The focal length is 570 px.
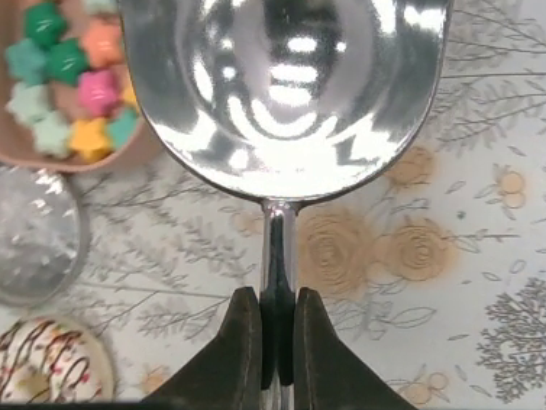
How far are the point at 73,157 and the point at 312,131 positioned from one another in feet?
0.691

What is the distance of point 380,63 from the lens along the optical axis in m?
0.111

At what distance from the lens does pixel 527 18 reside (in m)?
0.247

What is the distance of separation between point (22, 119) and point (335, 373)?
256mm

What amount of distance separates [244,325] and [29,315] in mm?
250

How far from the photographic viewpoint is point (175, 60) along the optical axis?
4.42 inches

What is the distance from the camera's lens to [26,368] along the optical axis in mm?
289

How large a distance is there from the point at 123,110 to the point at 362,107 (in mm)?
193

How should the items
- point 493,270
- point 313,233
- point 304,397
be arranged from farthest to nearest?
1. point 313,233
2. point 493,270
3. point 304,397

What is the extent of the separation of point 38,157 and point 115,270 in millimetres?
70

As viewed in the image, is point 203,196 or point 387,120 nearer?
point 387,120

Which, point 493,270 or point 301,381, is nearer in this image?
point 301,381

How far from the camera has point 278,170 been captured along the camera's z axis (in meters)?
0.116

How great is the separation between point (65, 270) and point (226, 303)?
0.309 ft

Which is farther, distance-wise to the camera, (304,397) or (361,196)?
(361,196)

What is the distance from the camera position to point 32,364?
28.7 centimetres

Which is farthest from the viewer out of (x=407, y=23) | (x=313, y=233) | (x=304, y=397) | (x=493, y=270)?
(x=313, y=233)

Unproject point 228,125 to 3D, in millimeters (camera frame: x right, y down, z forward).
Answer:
(-9, -16, 115)

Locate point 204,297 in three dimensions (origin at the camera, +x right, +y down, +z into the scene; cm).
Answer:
(-3.5, 4.8, 29.4)

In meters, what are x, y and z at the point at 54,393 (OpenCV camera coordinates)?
(-0.110, 0.095, 0.283)

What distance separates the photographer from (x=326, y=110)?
11.4cm

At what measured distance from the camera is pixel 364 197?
0.883 feet

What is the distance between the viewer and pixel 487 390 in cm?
25.6
